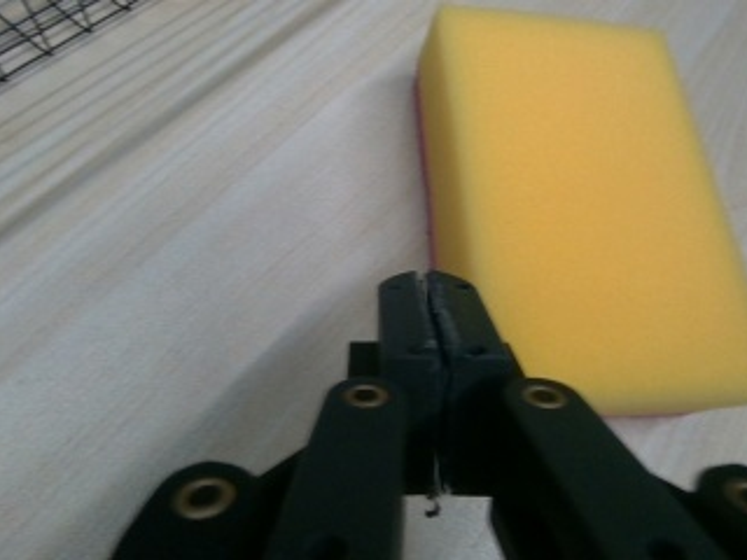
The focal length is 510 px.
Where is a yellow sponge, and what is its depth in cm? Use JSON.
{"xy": [582, 229], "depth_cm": 12.1}
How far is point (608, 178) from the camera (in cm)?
12.7
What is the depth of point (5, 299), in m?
0.120
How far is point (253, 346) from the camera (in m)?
0.126
